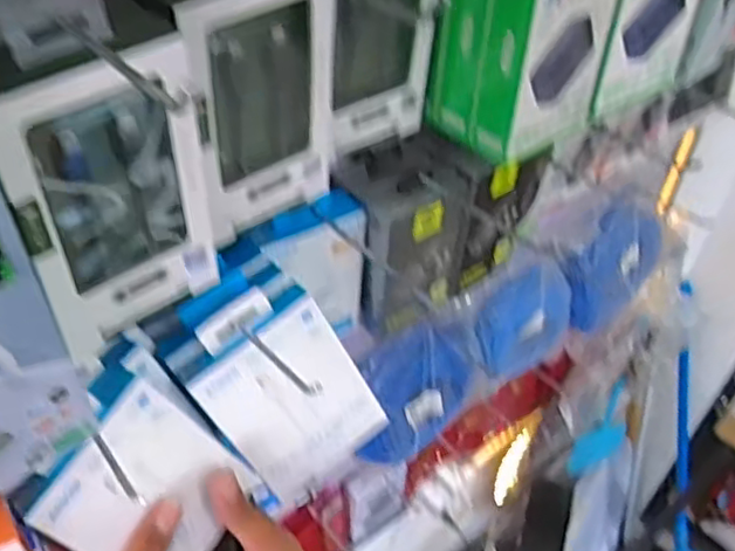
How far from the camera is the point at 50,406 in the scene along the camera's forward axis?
0.346 m

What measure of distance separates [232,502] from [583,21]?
0.398 meters

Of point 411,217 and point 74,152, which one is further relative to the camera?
point 411,217

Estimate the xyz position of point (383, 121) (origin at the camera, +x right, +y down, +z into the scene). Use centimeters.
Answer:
(1.1, -11.4, 56.1)

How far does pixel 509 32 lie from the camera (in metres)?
0.498

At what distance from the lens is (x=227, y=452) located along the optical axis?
484 millimetres

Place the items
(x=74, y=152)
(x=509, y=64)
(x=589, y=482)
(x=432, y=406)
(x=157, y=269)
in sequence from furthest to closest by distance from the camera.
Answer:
(x=589, y=482) > (x=432, y=406) > (x=509, y=64) > (x=157, y=269) > (x=74, y=152)

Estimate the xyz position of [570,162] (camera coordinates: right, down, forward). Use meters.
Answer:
(0.201, -0.112, 0.760)

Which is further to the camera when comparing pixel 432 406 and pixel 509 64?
pixel 432 406

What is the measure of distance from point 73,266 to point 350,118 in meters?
0.242

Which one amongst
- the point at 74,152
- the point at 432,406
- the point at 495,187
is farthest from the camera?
the point at 432,406

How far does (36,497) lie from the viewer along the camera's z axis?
396mm

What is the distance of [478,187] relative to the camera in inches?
24.24

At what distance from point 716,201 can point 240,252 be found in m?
1.050

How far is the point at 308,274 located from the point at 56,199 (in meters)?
0.260

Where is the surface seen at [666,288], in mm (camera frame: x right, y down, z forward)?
(447, 21, 1146)

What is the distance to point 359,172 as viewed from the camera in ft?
2.013

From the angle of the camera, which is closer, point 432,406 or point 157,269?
point 157,269

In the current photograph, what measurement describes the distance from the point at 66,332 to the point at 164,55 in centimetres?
15.5

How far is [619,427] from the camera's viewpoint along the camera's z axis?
5.559 ft

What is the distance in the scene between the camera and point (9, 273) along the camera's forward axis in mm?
298

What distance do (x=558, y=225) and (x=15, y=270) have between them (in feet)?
2.162

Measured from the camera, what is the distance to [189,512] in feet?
1.540
